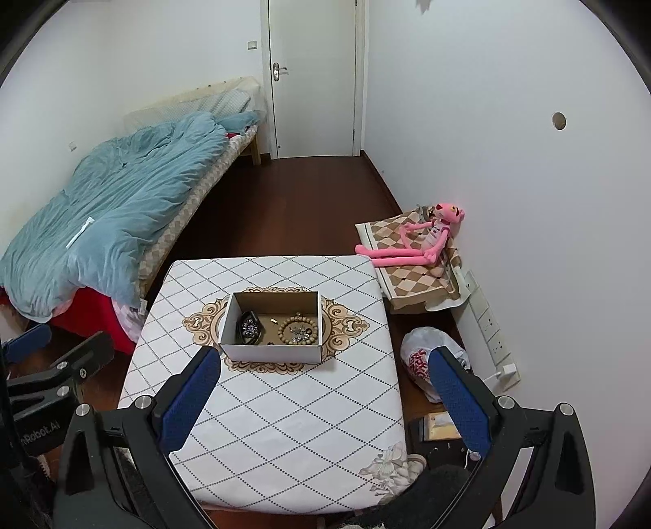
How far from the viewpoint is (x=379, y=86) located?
151.9 centimetres

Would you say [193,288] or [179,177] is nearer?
[193,288]

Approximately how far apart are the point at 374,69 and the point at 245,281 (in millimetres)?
2054

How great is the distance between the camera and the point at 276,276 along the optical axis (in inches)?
24.14

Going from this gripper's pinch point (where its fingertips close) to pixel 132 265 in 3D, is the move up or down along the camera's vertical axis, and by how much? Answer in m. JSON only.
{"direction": "up", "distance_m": 0.067}

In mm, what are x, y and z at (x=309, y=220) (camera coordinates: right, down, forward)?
(-93, -359, 1581)

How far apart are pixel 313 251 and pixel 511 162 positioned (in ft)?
3.48

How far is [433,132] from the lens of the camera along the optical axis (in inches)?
36.34

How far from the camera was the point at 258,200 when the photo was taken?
1.78 metres

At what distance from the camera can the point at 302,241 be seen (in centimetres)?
142.7

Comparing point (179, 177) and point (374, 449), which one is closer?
point (374, 449)

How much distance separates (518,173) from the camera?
484 mm

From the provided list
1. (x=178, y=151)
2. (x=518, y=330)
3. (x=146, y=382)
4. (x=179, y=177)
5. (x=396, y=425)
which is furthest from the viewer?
(x=178, y=151)

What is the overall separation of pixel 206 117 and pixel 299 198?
0.97 metres

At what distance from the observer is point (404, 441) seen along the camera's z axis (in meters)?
0.34

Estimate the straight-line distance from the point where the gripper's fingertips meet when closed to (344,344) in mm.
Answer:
368

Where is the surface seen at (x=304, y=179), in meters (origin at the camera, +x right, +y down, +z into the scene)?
(-0.165, -0.826, 2.023)

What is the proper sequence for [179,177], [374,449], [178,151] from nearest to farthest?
1. [374,449]
2. [179,177]
3. [178,151]

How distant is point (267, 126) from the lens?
2132 millimetres

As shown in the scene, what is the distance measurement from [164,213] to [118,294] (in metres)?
0.36

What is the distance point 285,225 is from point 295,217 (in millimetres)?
99

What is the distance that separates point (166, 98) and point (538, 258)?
290.5cm

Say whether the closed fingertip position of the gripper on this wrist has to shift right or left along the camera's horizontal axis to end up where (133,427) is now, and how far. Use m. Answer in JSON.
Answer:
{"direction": "left", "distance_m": 0.060}

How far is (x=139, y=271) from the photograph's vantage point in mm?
639

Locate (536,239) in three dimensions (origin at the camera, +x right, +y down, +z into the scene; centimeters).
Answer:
(54.2, -9.3, 46.2)

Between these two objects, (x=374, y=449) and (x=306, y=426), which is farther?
(x=306, y=426)

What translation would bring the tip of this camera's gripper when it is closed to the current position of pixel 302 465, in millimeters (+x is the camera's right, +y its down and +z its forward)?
(-34, 266, 190)
